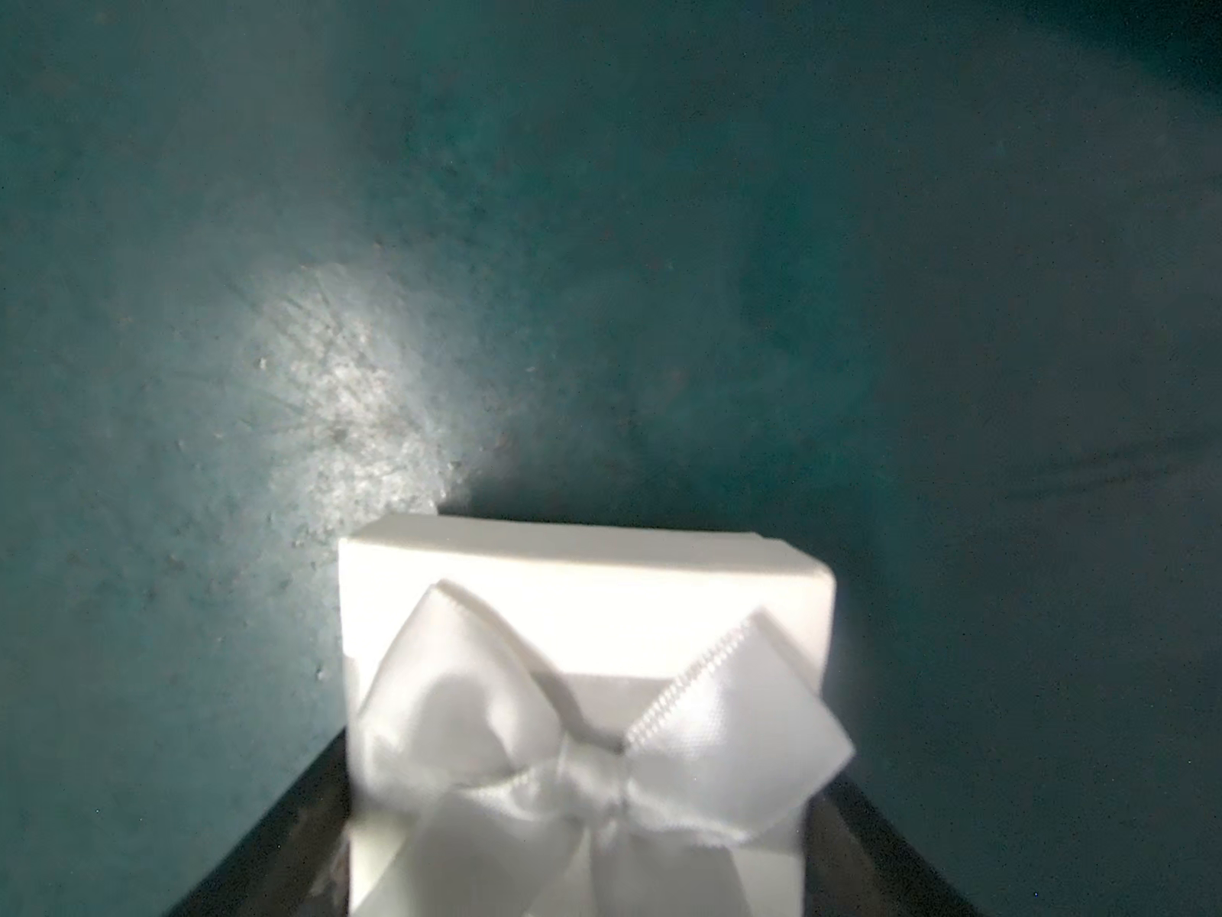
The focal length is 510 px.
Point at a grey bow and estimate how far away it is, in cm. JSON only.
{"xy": [464, 753], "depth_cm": 7.0}
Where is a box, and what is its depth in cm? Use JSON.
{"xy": [617, 603], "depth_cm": 7.2}
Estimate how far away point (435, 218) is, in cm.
11.2
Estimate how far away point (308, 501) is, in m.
0.118
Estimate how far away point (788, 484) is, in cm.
10.7
